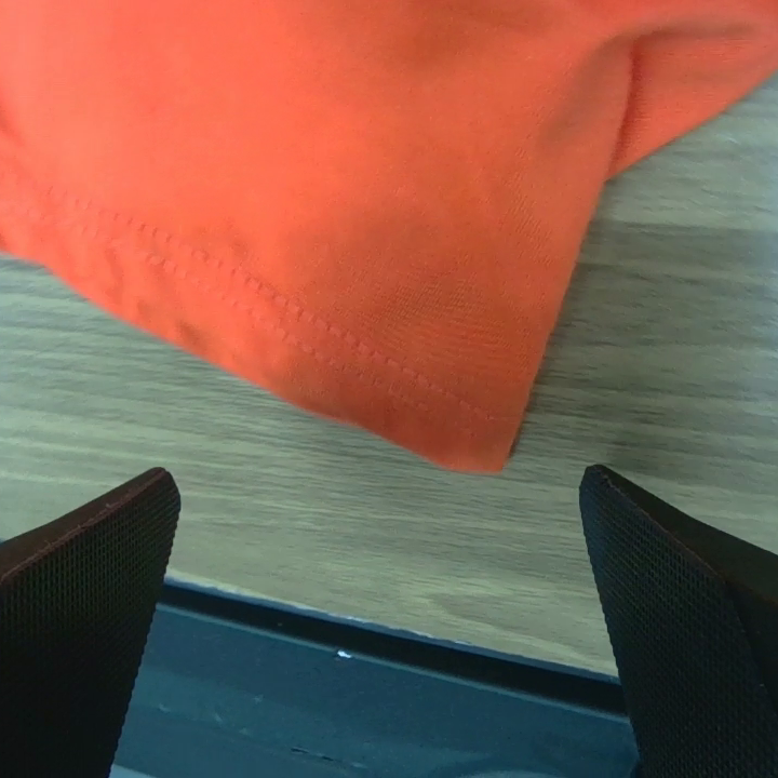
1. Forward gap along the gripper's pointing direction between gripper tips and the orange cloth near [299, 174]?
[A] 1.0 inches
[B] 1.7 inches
B
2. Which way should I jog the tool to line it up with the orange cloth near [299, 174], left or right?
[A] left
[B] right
A
